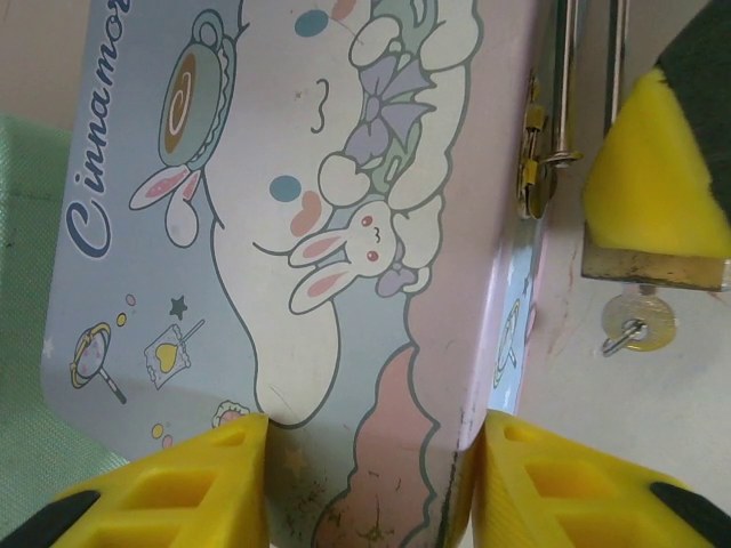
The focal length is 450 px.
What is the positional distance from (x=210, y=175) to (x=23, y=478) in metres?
0.175

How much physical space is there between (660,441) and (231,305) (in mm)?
118

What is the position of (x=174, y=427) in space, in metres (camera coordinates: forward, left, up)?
(0.096, 0.041, -0.033)

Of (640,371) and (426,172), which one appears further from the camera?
(640,371)

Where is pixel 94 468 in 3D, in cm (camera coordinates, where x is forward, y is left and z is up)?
(20.3, 12.4, -8.9)

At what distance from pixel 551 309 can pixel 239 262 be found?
9.5cm

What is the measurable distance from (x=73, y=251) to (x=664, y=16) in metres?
0.170

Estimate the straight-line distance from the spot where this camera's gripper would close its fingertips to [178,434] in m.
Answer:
0.042

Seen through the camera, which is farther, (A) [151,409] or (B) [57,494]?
(B) [57,494]

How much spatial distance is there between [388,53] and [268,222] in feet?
0.116

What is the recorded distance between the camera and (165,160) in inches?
3.75

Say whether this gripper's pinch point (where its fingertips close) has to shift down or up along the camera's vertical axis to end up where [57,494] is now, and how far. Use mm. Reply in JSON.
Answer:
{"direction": "down", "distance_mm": 59}

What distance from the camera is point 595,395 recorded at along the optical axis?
5.05 inches

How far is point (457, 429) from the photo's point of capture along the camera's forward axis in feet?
0.227

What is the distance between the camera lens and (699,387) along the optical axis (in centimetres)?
11.7

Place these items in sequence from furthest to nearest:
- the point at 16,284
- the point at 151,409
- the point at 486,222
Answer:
the point at 16,284
the point at 151,409
the point at 486,222

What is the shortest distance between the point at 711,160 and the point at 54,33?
1.168 feet

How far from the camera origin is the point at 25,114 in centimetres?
29.4

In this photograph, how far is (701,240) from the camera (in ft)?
0.235

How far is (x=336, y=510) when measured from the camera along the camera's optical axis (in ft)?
0.260

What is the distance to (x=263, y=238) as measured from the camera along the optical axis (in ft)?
0.273

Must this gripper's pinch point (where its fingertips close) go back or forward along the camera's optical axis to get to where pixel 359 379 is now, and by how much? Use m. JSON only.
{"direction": "back", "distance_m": 0.019}

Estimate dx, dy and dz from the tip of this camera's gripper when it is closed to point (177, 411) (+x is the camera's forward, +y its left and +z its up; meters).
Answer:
(0.001, 0.041, 0.006)

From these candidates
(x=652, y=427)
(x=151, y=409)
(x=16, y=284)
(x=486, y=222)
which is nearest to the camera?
(x=486, y=222)

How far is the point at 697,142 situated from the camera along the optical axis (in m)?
0.069

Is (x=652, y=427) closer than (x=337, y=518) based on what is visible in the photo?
No

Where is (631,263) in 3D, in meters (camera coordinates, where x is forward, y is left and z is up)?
(0.100, -0.060, 0.002)
